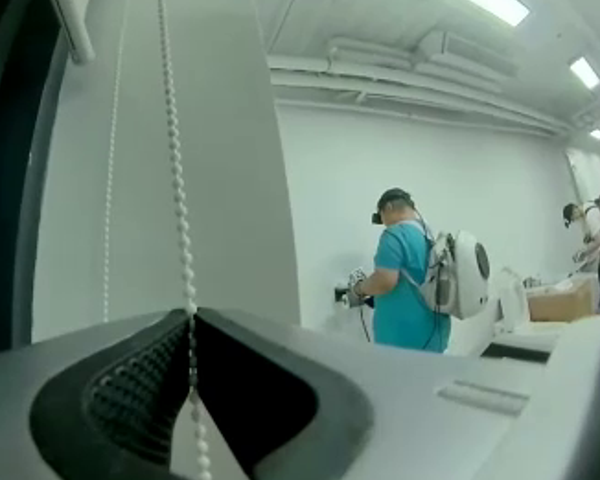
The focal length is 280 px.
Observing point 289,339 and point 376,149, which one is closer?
point 289,339

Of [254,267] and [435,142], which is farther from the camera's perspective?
[435,142]

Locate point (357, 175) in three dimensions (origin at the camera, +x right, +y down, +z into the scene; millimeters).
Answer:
(506, -530, 2427)

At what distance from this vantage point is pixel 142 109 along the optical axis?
211mm

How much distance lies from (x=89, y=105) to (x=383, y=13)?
93.59 inches

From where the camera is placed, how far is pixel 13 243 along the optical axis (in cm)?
13.0

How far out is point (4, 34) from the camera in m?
0.097

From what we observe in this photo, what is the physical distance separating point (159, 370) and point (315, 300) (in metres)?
2.122

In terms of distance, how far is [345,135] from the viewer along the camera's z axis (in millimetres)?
2419

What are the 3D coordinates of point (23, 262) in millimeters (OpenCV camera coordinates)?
(-197, 29, 140)

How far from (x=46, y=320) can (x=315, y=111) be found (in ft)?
8.135

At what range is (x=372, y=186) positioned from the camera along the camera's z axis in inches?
97.68

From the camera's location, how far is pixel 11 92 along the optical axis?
124mm

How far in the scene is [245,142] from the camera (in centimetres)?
25.0

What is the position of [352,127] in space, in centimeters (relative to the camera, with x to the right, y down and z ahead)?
(51.1, -97.7, 246.5)

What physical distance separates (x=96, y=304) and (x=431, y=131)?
11.125ft

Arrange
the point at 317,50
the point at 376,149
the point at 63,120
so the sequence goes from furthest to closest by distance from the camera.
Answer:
the point at 376,149 → the point at 317,50 → the point at 63,120

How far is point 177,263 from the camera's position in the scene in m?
0.214

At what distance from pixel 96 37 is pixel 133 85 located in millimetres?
87

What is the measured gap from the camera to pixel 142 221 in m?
0.205

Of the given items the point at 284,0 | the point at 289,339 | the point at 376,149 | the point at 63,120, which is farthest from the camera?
the point at 376,149

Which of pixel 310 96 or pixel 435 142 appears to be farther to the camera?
pixel 435 142

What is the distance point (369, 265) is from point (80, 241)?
92.03 inches
